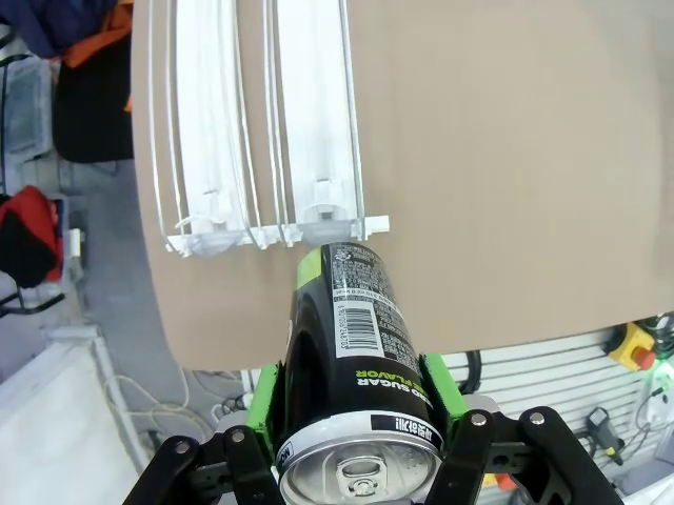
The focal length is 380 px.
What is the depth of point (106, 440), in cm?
136.7
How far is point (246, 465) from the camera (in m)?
0.089
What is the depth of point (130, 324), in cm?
140.4
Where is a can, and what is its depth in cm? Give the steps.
Position in the image: (353, 317)
Opposite edges: (284, 374), (419, 374)
Apparent size = 419 - 284 = 135 px
Actual size ≈ 4.8 cm
Depth = focal length * actual size / apparent size = 380 * 4.8 / 135 = 13.5 cm
